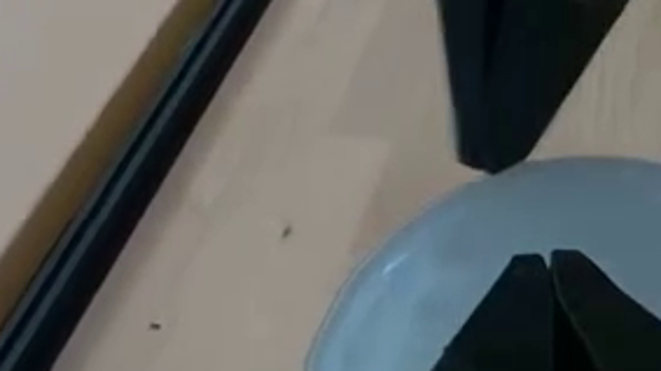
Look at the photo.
Operator: I need to know if the surface at (59, 96) is closer than 100 cm to the camera. Answer yes or no.
Robot: yes
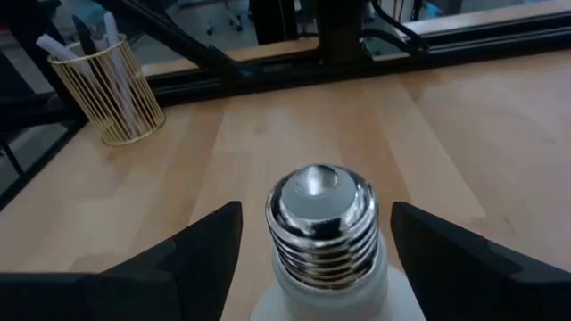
Operator: I need to know if the surface at (387, 158) is closer than 10 cm to the camera. Answer yes or no.
Robot: no
